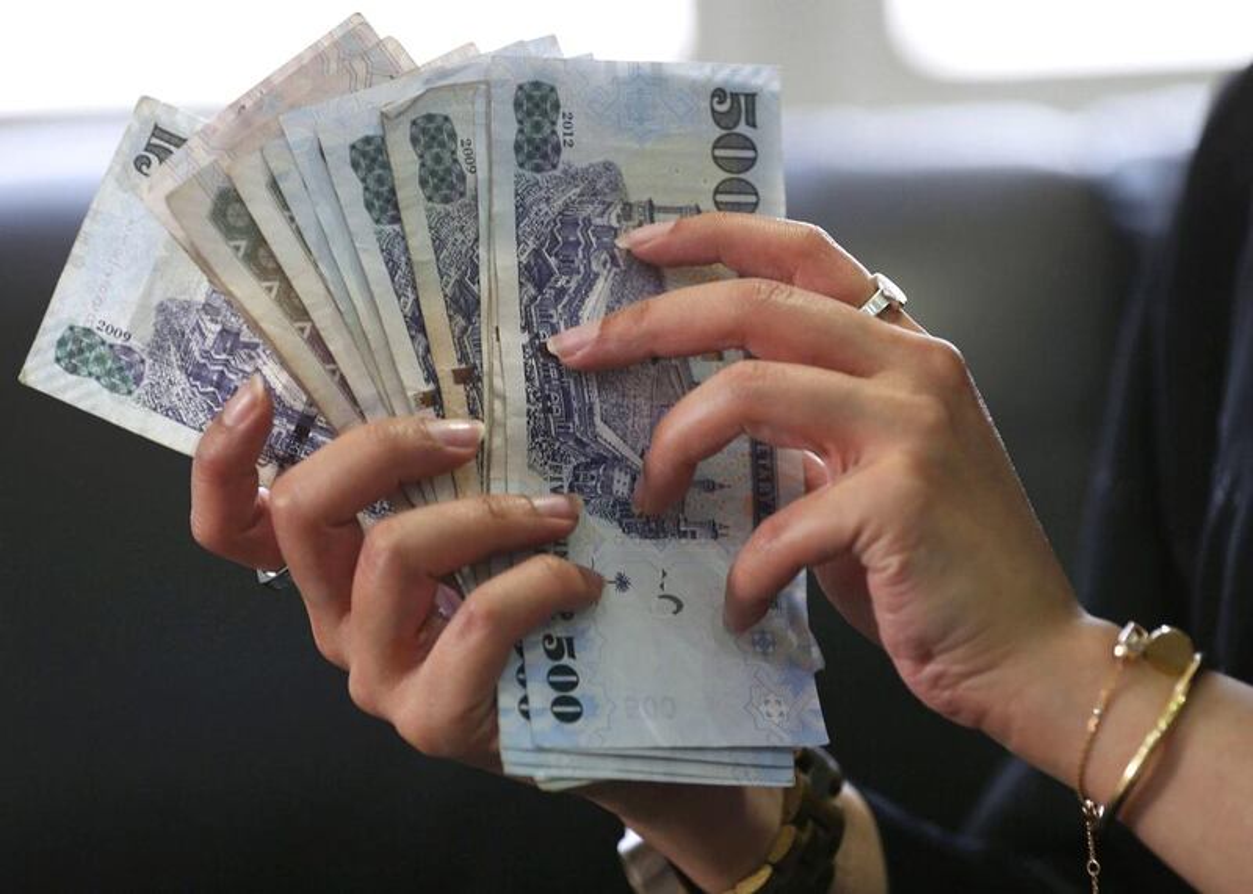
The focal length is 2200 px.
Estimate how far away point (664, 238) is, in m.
0.511
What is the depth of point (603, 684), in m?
0.507
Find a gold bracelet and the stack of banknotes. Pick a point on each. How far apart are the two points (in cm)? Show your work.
Gold bracelet: at (1151, 741), depth ≈ 49.2 cm
Stack of banknotes: at (454, 323), depth ≈ 52.6 cm
Difference across the image ≈ 18.5 cm
Depth difference = 52.6 − 49.2 = 3.4 cm
Straight-line distance = √(difference across the image² + depth difference²) = √(18.5² + 3.4²) = 18.8 cm
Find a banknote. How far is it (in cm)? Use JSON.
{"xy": [605, 420], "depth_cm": 52.1}
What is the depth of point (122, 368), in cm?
57.6
